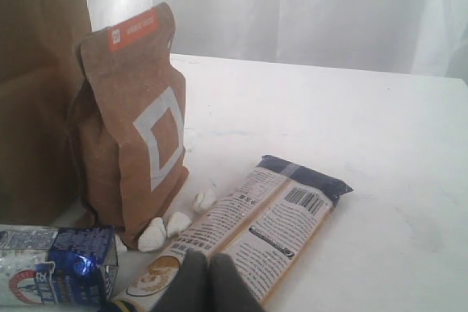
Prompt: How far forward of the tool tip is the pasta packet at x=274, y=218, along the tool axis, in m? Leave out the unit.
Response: 0.215

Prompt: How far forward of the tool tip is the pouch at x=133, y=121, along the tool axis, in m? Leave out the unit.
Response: 0.192

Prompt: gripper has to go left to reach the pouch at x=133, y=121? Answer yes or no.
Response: Yes.

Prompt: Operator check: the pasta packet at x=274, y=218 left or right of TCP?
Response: right

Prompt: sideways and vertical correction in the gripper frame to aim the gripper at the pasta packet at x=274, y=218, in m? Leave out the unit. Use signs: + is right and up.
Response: 0.061, -0.086

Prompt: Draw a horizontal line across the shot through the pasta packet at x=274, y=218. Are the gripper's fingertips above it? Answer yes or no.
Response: No.

